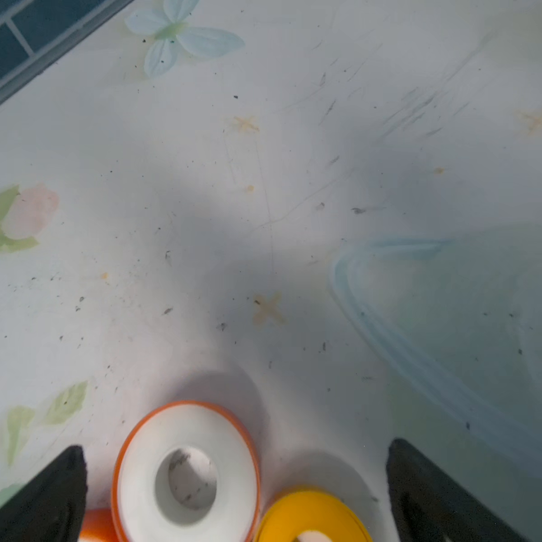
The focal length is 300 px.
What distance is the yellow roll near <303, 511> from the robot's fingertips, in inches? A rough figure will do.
About 3 inches.
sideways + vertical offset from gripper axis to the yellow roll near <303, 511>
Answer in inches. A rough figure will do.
1 inch right, 3 inches down.
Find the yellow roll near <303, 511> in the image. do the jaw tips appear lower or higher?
In the image, the jaw tips appear higher than the yellow roll near <303, 511>.
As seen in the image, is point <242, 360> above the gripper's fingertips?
Yes.
